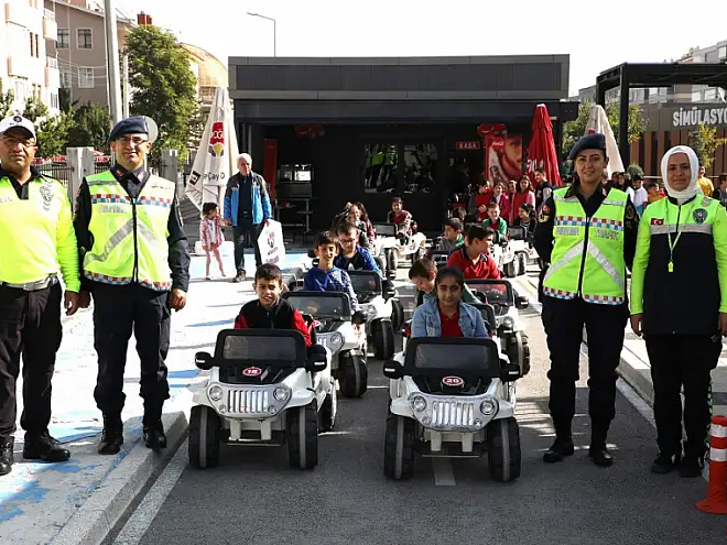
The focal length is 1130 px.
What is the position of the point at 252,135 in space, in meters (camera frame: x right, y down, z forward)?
(-2.63, -3.25, 27.00)

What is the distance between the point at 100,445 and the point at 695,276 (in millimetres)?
3913

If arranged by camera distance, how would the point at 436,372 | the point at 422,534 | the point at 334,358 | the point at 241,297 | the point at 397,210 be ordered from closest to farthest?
the point at 422,534 → the point at 436,372 → the point at 334,358 → the point at 241,297 → the point at 397,210

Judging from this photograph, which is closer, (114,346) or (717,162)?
(114,346)

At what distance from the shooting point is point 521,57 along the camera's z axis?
84.4ft

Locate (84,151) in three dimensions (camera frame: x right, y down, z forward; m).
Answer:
(-6.60, -2.86, 26.86)

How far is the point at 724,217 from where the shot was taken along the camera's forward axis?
6931mm

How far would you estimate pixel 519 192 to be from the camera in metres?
22.5

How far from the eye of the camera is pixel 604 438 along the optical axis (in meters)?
7.41

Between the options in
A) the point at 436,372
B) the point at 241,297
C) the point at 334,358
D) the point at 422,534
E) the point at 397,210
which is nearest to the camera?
the point at 422,534

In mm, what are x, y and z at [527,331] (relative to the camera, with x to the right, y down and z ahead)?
(1954, 710, 13444)

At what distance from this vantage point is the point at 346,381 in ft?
31.3

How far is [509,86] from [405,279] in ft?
28.2

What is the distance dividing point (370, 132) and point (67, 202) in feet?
68.8

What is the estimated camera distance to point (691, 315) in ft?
22.3

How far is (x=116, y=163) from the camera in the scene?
23.9 ft

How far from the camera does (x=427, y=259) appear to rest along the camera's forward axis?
10.3 metres

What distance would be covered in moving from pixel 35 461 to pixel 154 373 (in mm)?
918

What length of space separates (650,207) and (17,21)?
6247 centimetres

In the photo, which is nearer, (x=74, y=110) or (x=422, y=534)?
(x=422, y=534)

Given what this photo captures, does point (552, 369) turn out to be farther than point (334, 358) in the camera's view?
No

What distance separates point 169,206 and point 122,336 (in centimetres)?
89

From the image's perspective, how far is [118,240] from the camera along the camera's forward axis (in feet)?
23.2
